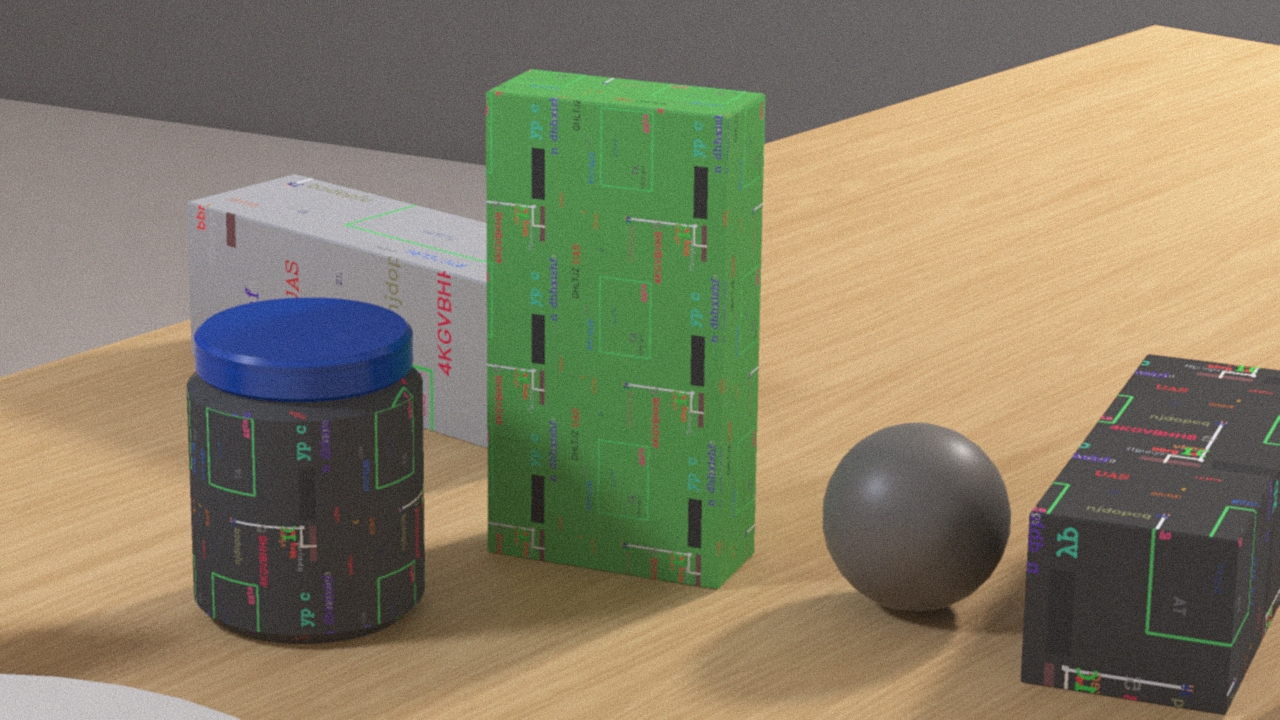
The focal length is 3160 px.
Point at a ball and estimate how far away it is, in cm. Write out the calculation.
Pixel: (916, 517)
Opposite edges: (822, 516), (1010, 516)
Span in pixels = 1010 - 822 = 188 px
Real span ≈ 6.5 cm
Distance = focal length × real span / span in pixels = 3160 × 6.5 / 188 = 109.3 cm
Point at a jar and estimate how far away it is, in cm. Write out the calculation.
Pixel: (306, 469)
Opposite edges: (302, 297), (309, 643)
Span in pixels = √((309 - 302)² + (643 - 297)²) = 346 px
Real span ≈ 12.3 cm
Distance = focal length × real span / span in pixels = 3160 × 12.3 / 346 = 112.3 cm
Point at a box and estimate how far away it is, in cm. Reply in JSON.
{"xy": [1161, 541], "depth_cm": 103.0}
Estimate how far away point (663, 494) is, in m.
1.134
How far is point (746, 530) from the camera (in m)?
1.158
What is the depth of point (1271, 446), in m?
1.107
